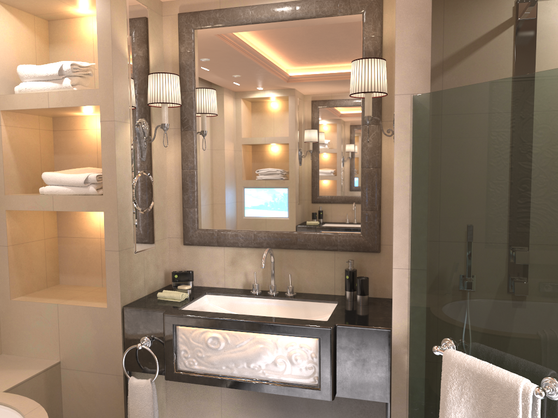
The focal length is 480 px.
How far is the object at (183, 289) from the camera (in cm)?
266.7
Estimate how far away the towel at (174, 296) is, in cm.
256.8
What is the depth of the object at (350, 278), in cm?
251.2
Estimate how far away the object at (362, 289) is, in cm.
243.0
